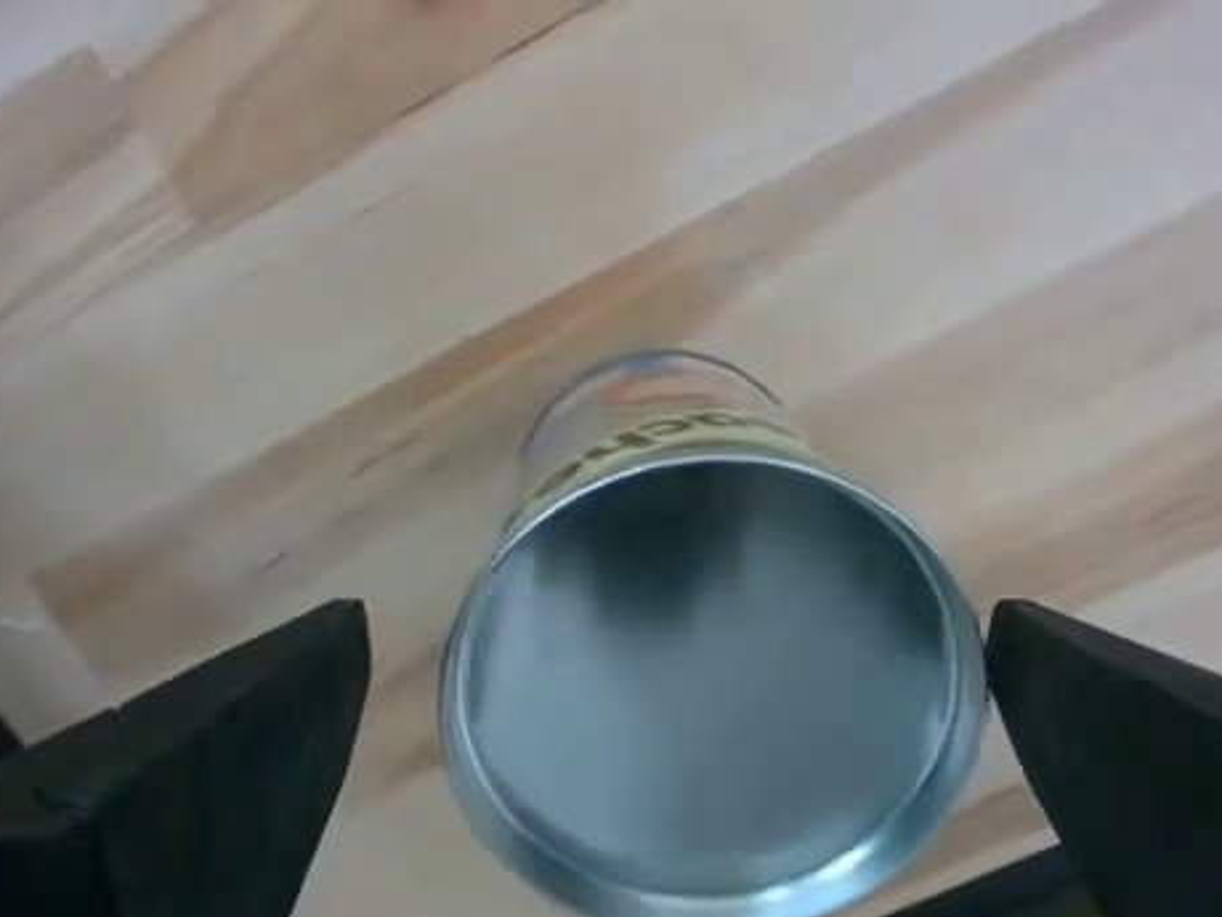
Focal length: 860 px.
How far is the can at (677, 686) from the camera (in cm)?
11.2
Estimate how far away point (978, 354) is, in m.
0.194
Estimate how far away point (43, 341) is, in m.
0.191
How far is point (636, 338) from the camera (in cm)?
19.3
